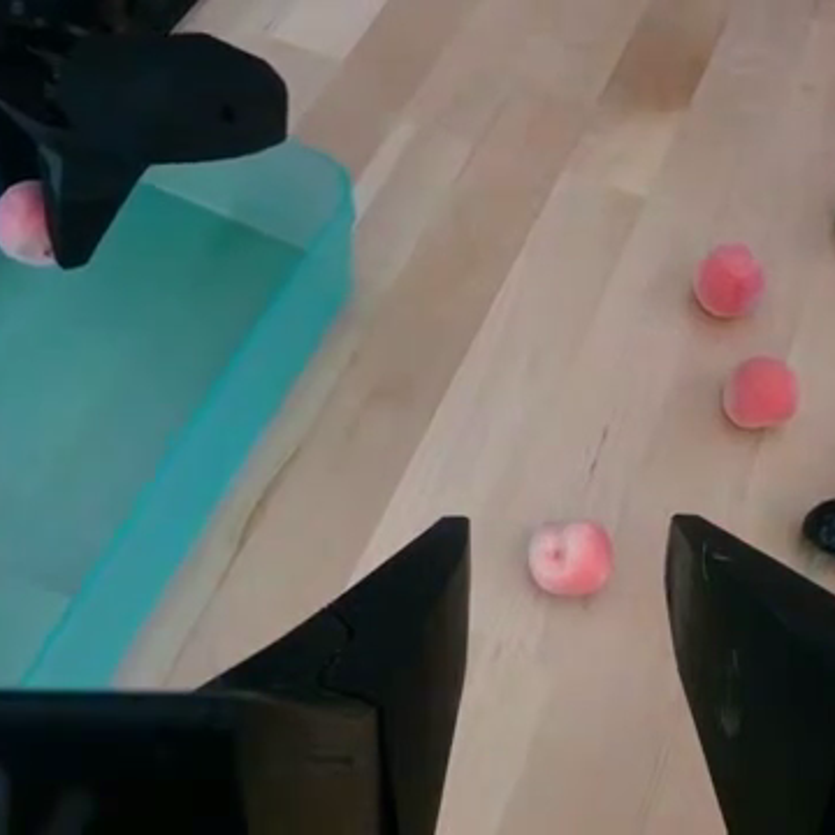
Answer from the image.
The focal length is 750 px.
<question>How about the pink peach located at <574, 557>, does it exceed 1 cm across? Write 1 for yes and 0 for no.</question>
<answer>1</answer>
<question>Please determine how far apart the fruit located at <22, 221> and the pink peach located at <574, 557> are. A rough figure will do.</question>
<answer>About 25 cm apart.</answer>
